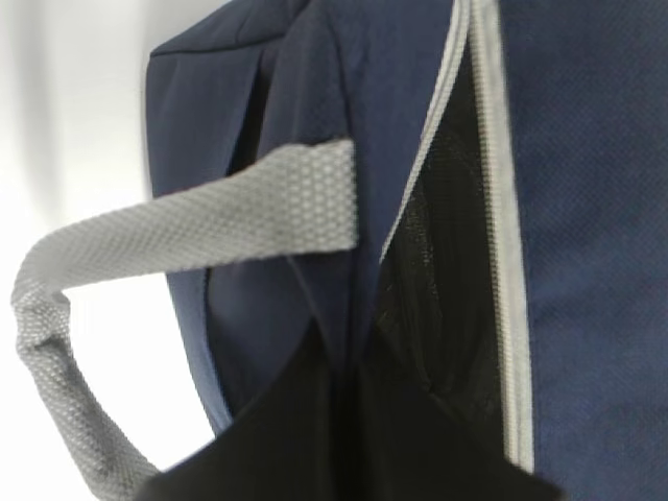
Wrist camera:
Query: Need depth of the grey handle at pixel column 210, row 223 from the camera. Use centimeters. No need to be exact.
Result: 11 centimeters
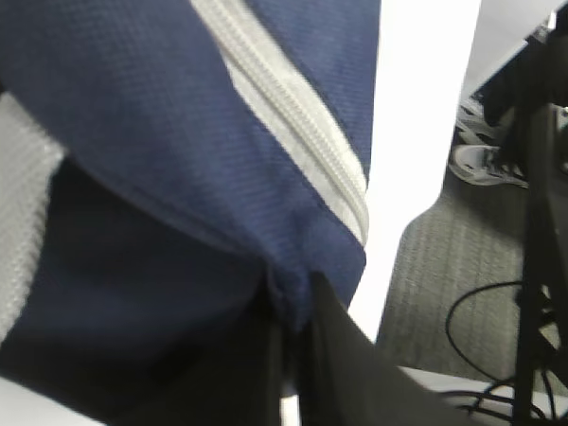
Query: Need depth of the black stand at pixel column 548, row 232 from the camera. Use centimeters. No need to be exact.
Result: 39 centimeters
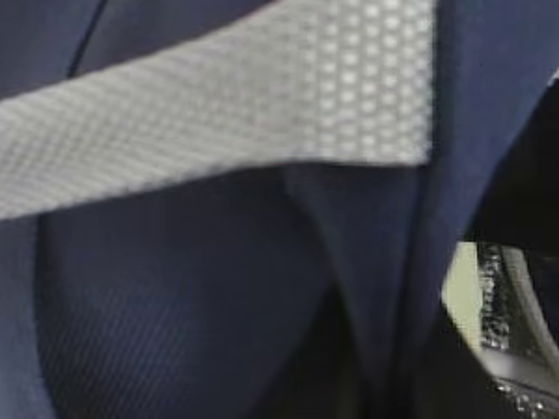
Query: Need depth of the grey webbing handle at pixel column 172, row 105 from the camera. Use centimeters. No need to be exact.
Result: 11 centimeters
